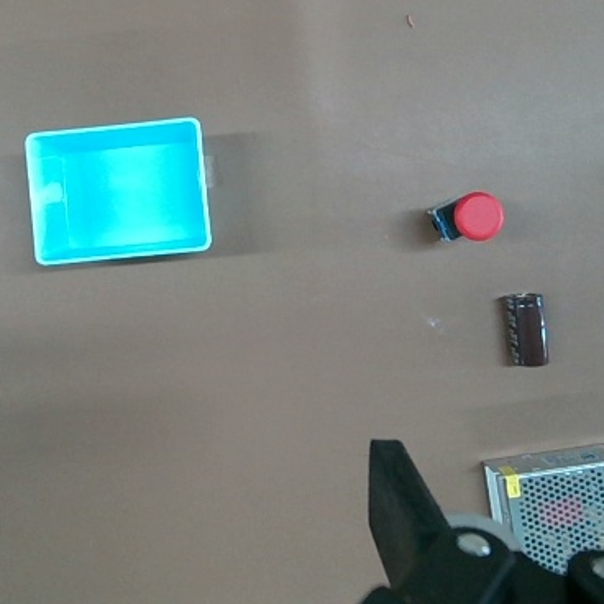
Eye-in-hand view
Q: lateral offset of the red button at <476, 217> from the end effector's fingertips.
Probably 208 millimetres right.
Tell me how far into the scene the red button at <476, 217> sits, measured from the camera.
500 millimetres or so.
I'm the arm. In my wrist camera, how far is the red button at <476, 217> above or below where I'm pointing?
About 32 millimetres up.
